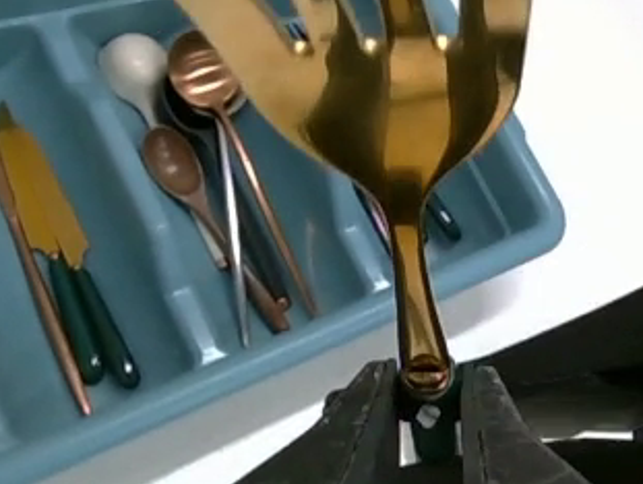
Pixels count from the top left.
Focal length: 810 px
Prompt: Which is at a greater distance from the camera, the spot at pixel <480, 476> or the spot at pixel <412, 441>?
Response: the spot at pixel <412, 441>

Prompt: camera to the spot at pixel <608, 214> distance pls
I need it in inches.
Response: 26.7 inches

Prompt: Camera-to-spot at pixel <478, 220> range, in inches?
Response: 23.6 inches

